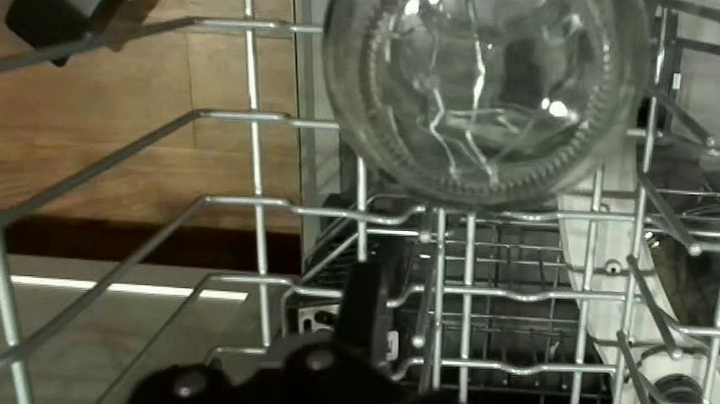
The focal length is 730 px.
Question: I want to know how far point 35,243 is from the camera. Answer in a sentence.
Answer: Point 35,243 appears at a camera distance of 108.8 centimetres.

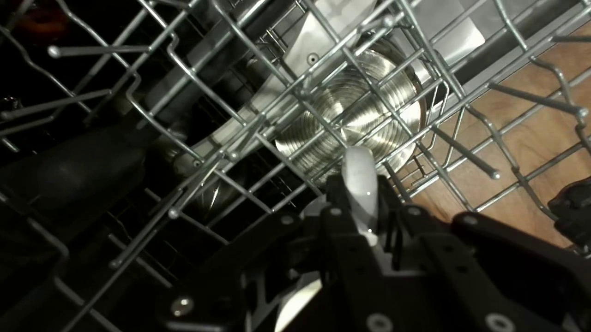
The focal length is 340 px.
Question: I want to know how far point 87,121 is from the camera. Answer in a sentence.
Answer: Point 87,121 appears at a camera distance of 25.4 centimetres.

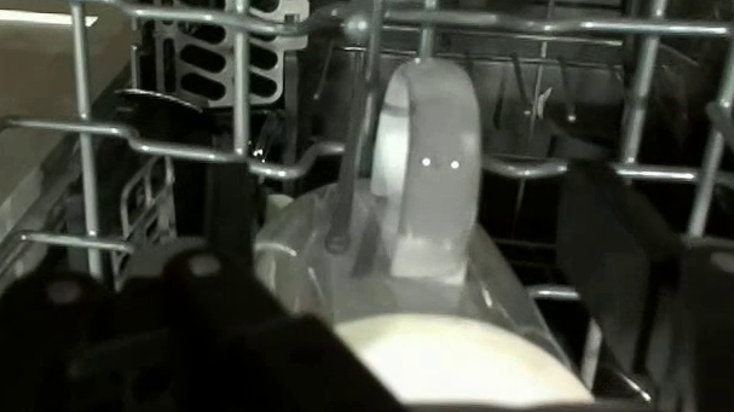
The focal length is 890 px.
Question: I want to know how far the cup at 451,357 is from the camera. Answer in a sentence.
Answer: The cup at 451,357 appears at a camera distance of 17.7 centimetres.

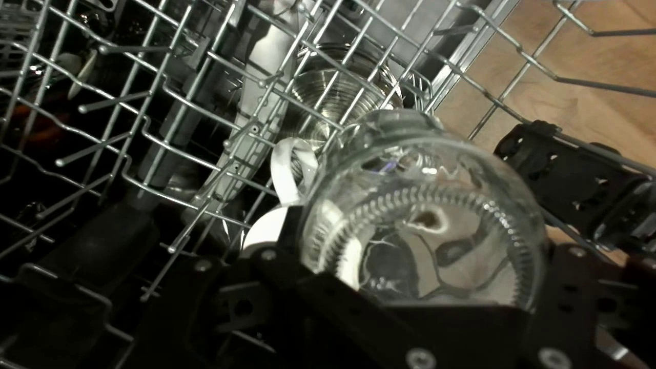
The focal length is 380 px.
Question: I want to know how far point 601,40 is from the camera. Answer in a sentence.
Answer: Point 601,40 appears at a camera distance of 85.5 centimetres.

